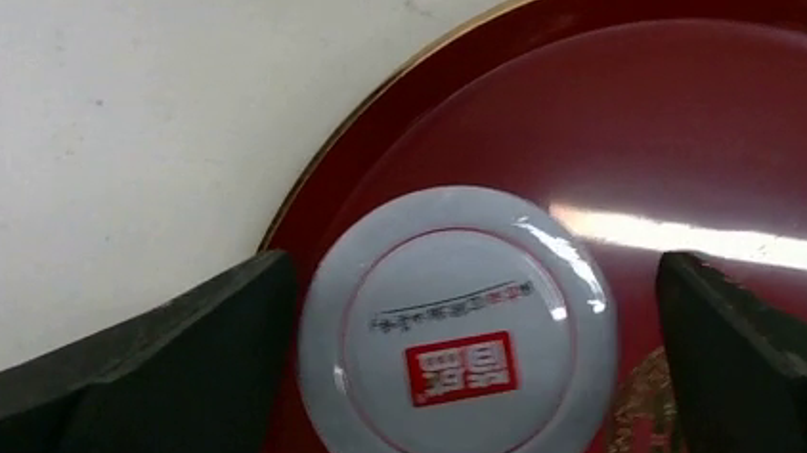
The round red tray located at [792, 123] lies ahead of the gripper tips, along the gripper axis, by 0.092 meters.
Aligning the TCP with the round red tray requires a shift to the right.
